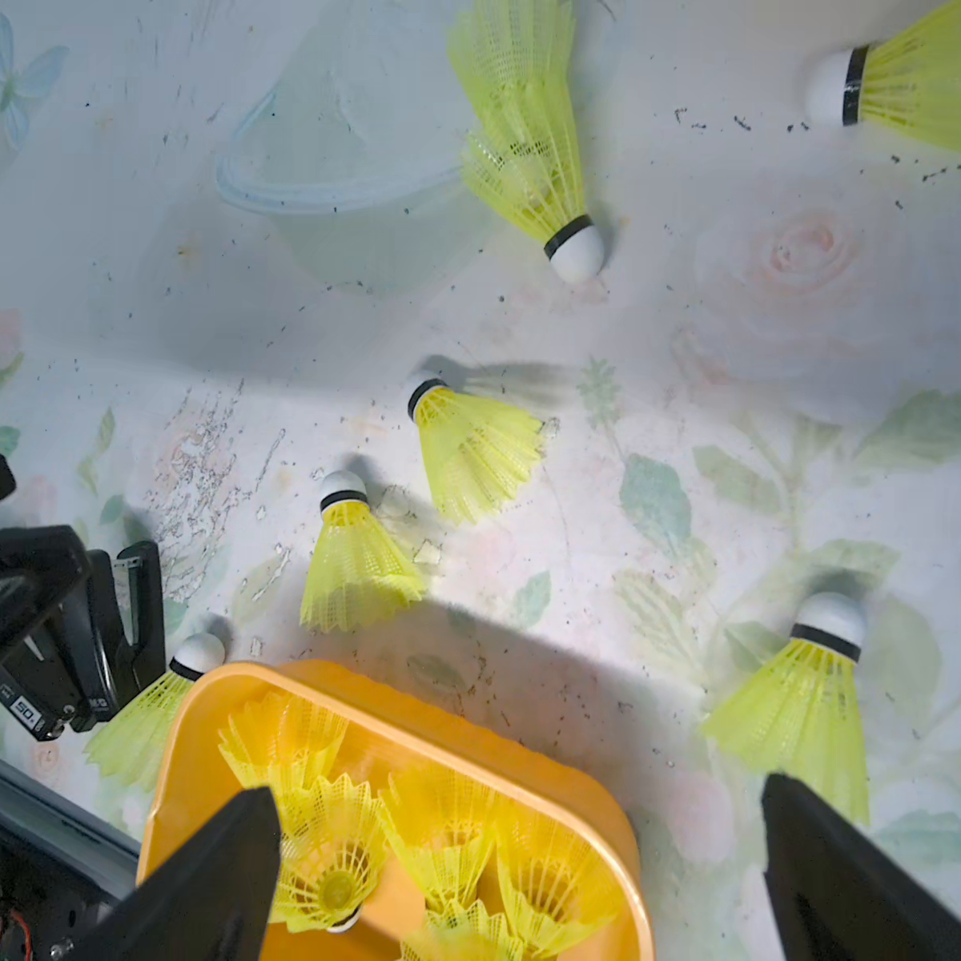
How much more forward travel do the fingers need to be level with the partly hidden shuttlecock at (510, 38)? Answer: Around 261 millimetres
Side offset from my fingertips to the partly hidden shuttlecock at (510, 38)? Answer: Right: 2 millimetres
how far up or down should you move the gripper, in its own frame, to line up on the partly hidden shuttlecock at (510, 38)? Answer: Up: 155 millimetres
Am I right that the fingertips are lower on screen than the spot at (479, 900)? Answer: No
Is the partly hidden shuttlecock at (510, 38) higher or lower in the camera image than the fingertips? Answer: Higher
